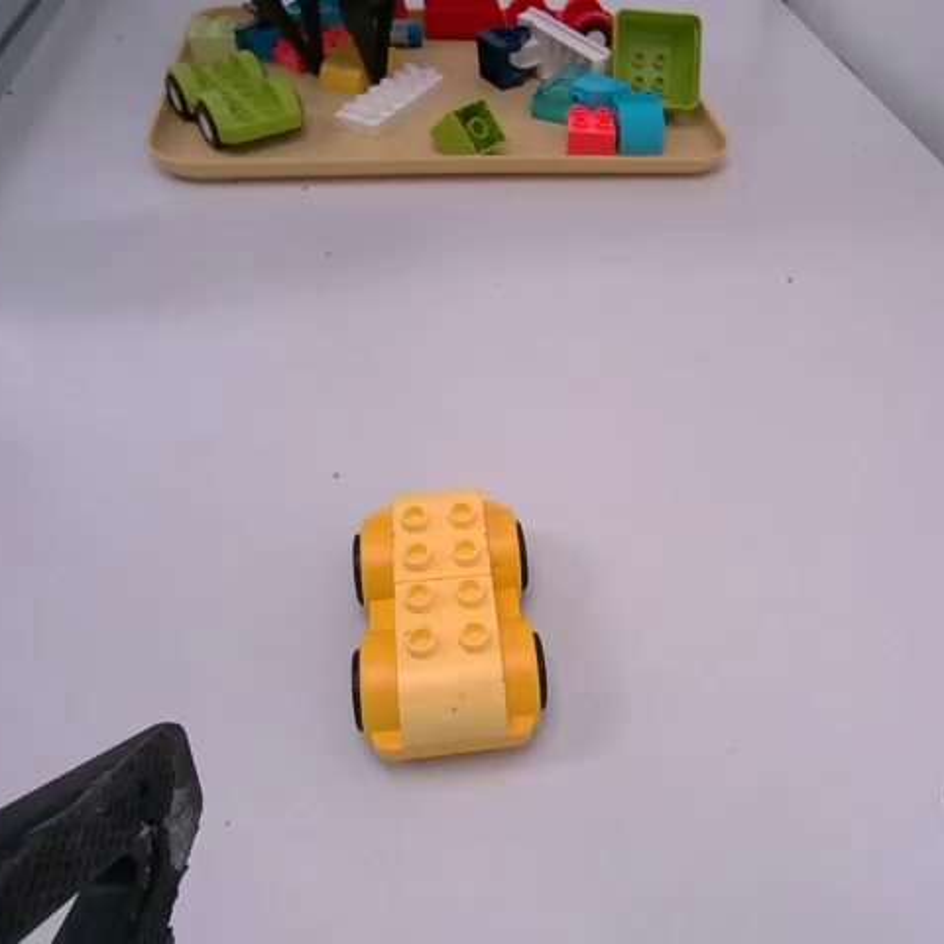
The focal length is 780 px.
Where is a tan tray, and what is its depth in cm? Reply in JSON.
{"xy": [321, 148], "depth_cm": 50.0}
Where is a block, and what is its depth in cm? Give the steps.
Position in the image: (471, 128)
Edge pixels: (436, 147), (497, 121)
Size in the image = sqrt((497 - 436)**2 + (147 - 121)**2) = 66 px
Actual size ~ 4.4 cm
Depth = focal length * actual size / size in the image = 780 * 4.4 / 66 = 52.0 cm
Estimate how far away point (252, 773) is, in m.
0.242
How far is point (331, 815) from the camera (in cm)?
23.6
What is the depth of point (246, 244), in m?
0.430
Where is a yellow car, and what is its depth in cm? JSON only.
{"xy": [447, 673], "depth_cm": 23.0}
